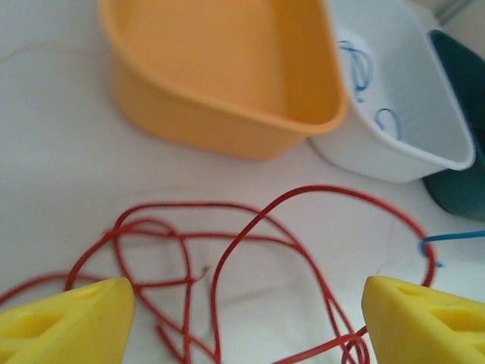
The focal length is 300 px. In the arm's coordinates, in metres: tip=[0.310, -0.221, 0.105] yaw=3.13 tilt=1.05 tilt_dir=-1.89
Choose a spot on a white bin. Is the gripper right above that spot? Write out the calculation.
White bin: at (410, 85)
Where the gripper would land: (172, 318)
Gap right in the image: about 0.244 m
Gap up in the image: about 0.259 m
Image right, in the arm's axes = (cos(yaw), sin(yaw)) = (cos(3.13), sin(3.13)) = (-1.000, 0.012)
Image up, in the arm's axes = (-sin(yaw), cos(yaw)) = (-0.012, -1.000)
Move = gap right * image right + gap up * image up = 0.244 * (-1.000, 0.012) + 0.259 * (-0.012, -1.000) = (-0.247, -0.256) m
Target = tip + move = (0.310, -0.221) + (-0.247, -0.256) = (0.063, -0.477) m
Distance to move = sqrt((-0.247)^2 + (-0.256)^2) = 0.356 m
Lined up (within 0.02 m)? 0.356 >= 0.02, so no
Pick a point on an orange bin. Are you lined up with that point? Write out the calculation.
Orange bin: at (235, 77)
Where the gripper would land: (172, 318)
Gap right in the image: about 0.030 m
Gap up in the image: about 0.192 m
Image right, in the arm's axes = (cos(yaw), sin(yaw)) = (cos(3.13), sin(3.13)) = (-1.000, 0.012)
Image up, in the arm's axes = (-sin(yaw), cos(yaw)) = (-0.012, -1.000)
Move = gap right * image right + gap up * image up = 0.030 * (-1.000, 0.012) + 0.192 * (-0.012, -1.000) = (-0.032, -0.192) m
Target = tip + move = (0.310, -0.221) + (-0.032, -0.192) = (0.278, -0.413) m
Distance to move = sqrt((-0.032)^2 + (-0.192)^2) = 0.195 m
Lined up (within 0.02 m)? 0.195 >= 0.02, so no
